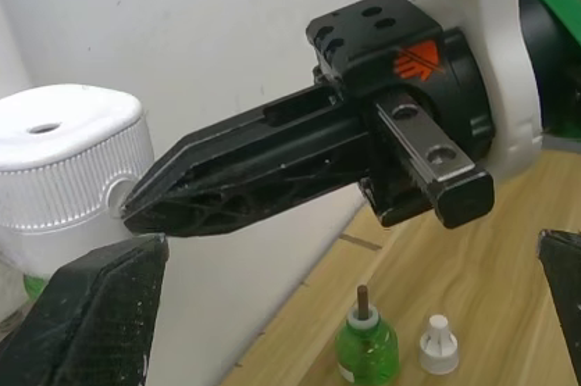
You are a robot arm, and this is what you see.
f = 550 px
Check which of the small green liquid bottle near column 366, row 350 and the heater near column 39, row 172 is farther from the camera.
small green liquid bottle
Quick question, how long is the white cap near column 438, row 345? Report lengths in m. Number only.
0.044
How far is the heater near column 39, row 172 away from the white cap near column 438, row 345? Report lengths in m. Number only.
0.307
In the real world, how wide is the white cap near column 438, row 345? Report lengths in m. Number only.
0.027
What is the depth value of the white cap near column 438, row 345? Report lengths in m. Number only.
0.387
